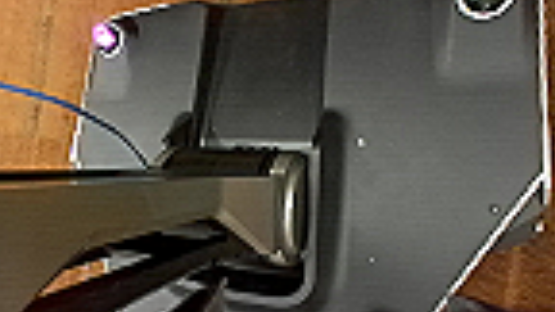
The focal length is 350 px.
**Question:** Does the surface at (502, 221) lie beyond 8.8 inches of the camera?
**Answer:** Yes

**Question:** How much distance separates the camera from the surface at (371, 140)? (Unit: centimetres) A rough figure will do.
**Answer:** About 39 centimetres

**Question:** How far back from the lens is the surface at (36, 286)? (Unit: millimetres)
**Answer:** About 147 millimetres

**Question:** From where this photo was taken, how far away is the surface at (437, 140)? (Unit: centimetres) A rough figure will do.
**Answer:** About 37 centimetres

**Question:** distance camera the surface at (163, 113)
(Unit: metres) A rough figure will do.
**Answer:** About 0.52 metres

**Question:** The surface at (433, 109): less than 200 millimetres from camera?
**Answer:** No

